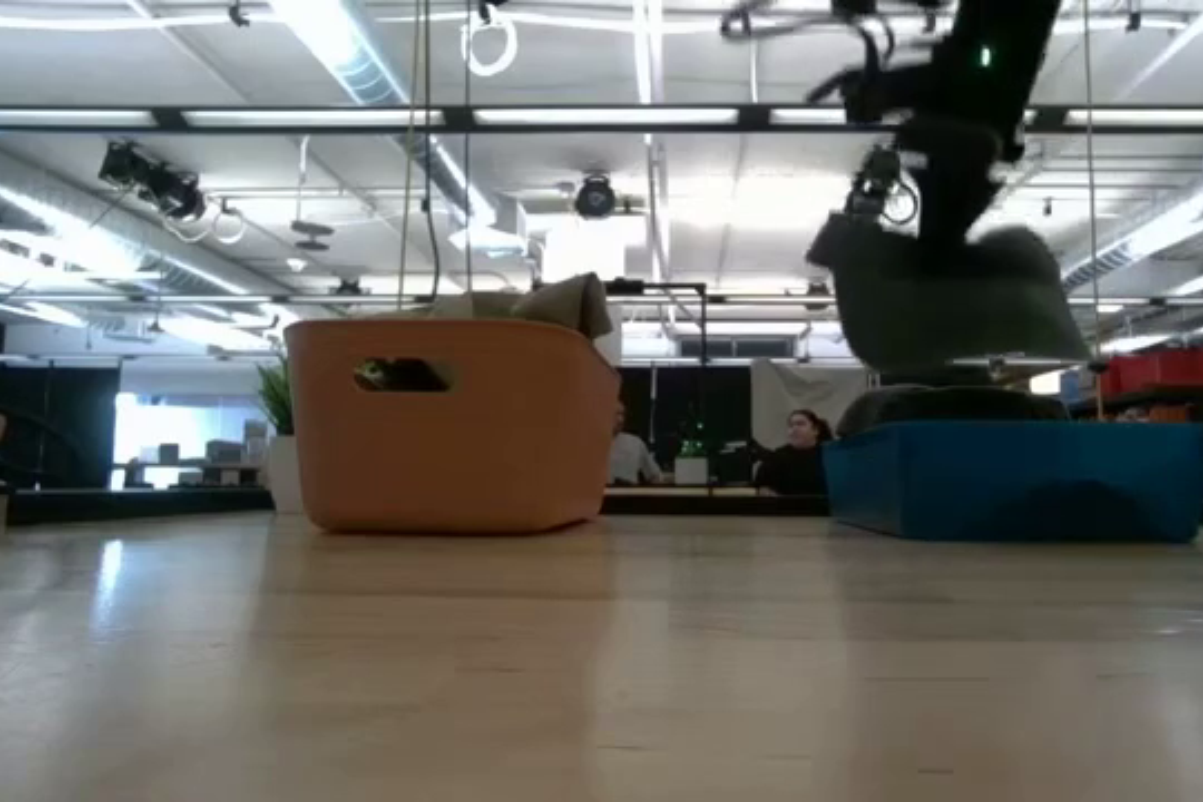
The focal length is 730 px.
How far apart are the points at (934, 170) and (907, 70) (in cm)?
6.2
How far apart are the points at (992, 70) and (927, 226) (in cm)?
9.7
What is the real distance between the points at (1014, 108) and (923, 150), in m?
0.089
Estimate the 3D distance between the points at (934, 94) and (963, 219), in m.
0.079
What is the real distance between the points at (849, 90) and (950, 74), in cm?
5.9
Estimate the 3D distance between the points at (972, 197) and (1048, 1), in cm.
11.1
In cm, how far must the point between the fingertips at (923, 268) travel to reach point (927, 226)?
3.2
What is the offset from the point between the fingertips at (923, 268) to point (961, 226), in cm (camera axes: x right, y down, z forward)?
1.3, -2.1, -3.2
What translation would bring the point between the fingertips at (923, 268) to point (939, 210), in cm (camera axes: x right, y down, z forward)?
0.0, -3.3, -2.8
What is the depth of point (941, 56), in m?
0.437
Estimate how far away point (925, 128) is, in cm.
39.1
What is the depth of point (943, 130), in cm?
38.7
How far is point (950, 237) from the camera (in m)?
0.477
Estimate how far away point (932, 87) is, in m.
0.441
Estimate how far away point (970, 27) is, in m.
0.427
